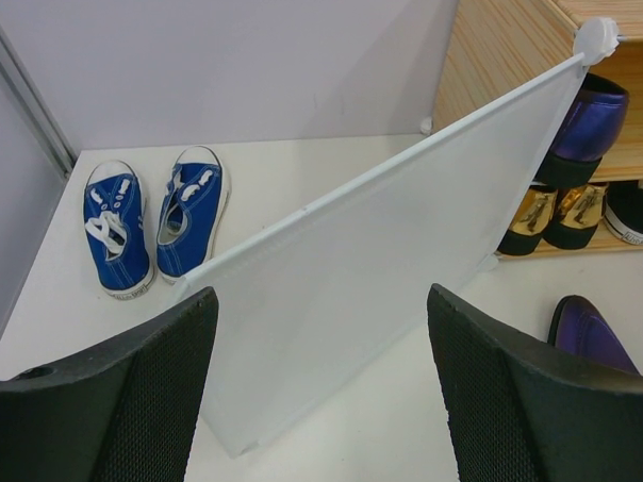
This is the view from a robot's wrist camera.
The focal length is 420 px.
The depth gap between point column 177, row 356 and the farther swung-open white door panel at column 382, row 272 is 23.0 cm.
The depth gap between point column 514, row 338 and the farther blue sneakers at column 198, row 217 is 48.2 cm.
The depth gap between point column 439, row 406 and the farther point column 65, row 292 is 9.2 cm.
The depth gap between point column 278, row 235 and the farther point column 622, row 120 is 20.7 cm.
